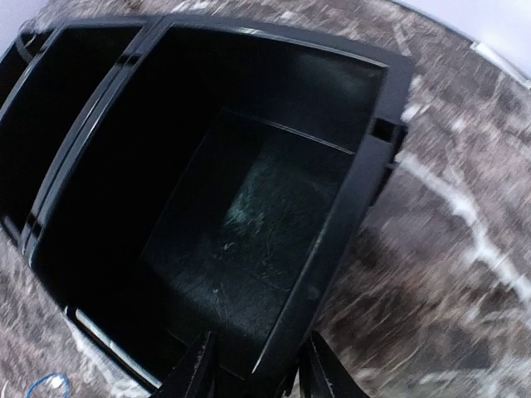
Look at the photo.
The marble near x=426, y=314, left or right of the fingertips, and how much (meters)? Roughly 0.091 meters to the right.
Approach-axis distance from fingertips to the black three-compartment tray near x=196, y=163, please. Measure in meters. 0.101 meters in the pointing direction.
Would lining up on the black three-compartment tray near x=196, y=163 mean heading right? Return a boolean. false
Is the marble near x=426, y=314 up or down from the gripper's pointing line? In the gripper frame, pointing straight at the marble near x=426, y=314 requires the gripper to move down.
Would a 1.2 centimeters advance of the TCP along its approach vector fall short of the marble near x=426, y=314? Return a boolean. true
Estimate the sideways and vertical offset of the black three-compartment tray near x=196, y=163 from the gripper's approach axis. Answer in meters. Move 0.038 meters to the left and 0.034 meters up.
